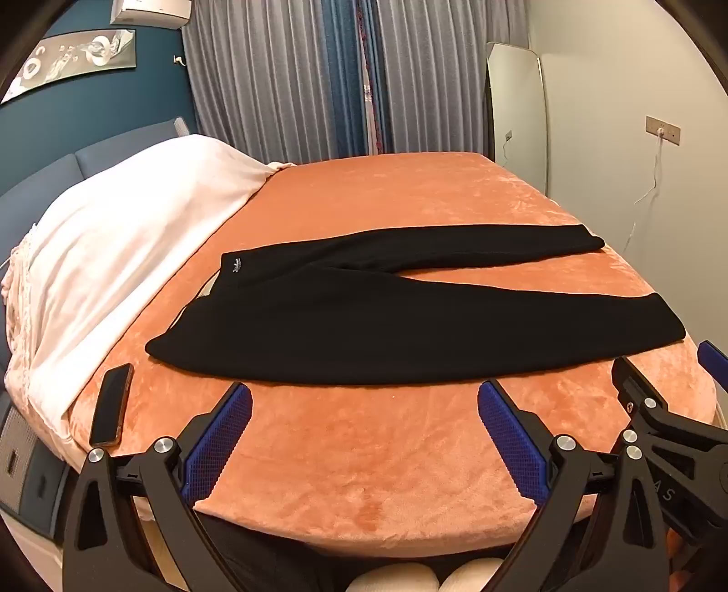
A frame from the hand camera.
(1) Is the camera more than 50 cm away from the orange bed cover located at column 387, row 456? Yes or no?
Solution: no
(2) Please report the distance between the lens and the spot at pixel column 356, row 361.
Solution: 32.9 cm
